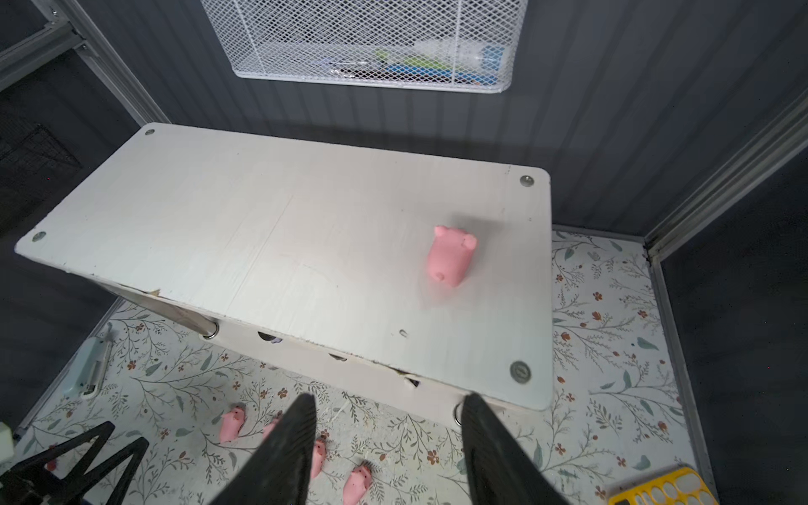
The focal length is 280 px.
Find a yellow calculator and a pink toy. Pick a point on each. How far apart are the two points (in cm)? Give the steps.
Yellow calculator: pixel (680, 488), depth: about 38.8 cm
Pink toy: pixel (453, 246), depth: about 20.3 cm
Offset across the image: about 47.0 cm
Depth offset = 38.8 - 20.3 = 18.5 cm
Total distance = sqrt(offset across the image^2 + depth offset^2) = sqrt(47.0^2 + 18.5^2) = 50.5 cm
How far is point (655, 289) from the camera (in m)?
0.56
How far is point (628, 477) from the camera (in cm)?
40.8
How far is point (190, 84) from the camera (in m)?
0.62
